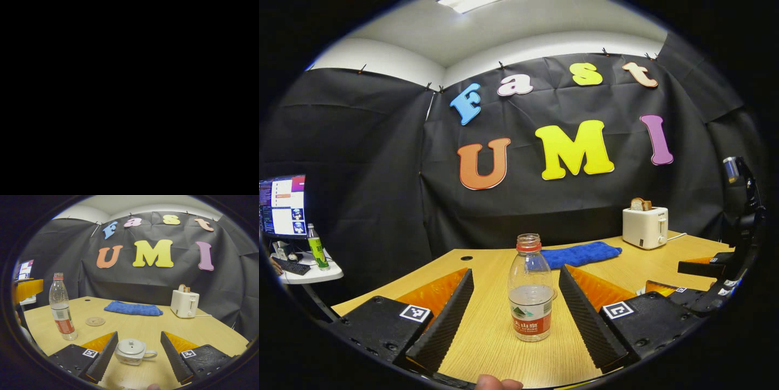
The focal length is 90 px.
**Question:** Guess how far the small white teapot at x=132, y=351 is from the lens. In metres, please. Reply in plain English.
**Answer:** The small white teapot at x=132, y=351 has a depth from the camera of 0.117 meters.

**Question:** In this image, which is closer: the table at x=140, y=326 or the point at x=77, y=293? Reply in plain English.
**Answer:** The table at x=140, y=326 and the point at x=77, y=293 differ in depth, and the closer of them is the table at x=140, y=326.

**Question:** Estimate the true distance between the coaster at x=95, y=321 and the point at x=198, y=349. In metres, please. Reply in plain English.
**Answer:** Measured point to point, the coaster at x=95, y=321 and the point at x=198, y=349 are 0.384 meters apart.

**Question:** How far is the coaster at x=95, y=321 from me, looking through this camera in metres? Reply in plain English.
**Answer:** The distance between the lens and the coaster at x=95, y=321 is 0.349 meters.

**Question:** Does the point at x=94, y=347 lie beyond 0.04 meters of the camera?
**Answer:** yes

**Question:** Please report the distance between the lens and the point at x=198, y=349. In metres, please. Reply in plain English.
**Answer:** The point at x=198, y=349 has a depth from the camera of 0.049 meters.

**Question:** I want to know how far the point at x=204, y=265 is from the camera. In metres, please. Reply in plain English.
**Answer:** The camera is separated from the point at x=204, y=265 by 0.438 meters.

